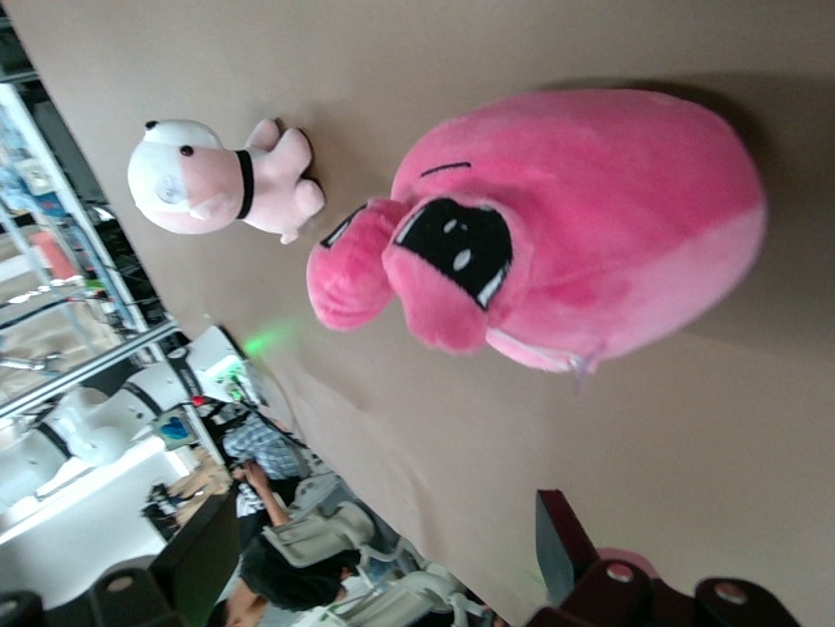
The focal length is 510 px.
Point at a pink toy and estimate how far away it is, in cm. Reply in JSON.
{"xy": [557, 227], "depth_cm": 18.6}
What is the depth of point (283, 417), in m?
1.275
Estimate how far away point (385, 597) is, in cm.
171.6
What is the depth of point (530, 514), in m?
0.588
